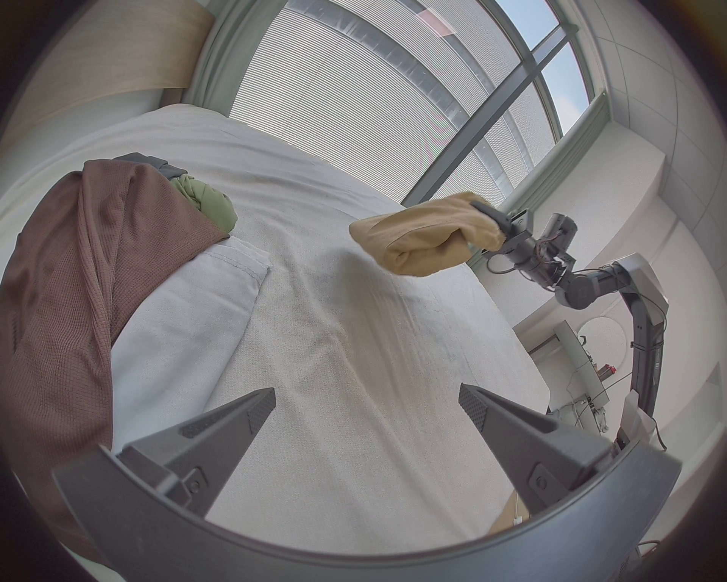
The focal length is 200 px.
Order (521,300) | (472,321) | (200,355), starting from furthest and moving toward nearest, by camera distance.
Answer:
(521,300) → (472,321) → (200,355)

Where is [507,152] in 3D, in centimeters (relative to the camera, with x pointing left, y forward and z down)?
(-115.9, 113.8, -111.5)

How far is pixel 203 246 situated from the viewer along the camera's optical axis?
0.174 meters

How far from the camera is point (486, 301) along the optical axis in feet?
3.065

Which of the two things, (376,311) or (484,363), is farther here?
(484,363)

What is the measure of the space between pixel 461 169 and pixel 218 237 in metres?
1.616

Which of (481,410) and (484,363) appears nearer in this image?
(481,410)

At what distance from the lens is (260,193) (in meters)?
0.360

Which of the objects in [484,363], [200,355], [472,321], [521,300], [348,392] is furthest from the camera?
[521,300]

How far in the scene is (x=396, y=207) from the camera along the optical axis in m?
1.101

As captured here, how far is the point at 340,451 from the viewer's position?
16.1cm

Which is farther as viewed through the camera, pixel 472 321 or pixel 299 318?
pixel 472 321

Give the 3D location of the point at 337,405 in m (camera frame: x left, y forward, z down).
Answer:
(0.028, 0.196, 0.124)

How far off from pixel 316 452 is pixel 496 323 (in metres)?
0.916

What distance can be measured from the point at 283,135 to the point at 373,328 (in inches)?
47.22

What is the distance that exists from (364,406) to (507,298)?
6.681 ft

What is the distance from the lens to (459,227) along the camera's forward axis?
0.738ft

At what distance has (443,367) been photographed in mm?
351

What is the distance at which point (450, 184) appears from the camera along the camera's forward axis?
1.314m

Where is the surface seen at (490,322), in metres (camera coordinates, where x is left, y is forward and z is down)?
(-0.539, 0.735, 0.129)

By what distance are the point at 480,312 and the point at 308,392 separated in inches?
29.76

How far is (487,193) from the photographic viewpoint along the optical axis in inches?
55.96

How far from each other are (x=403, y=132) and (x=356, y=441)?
1.500 m
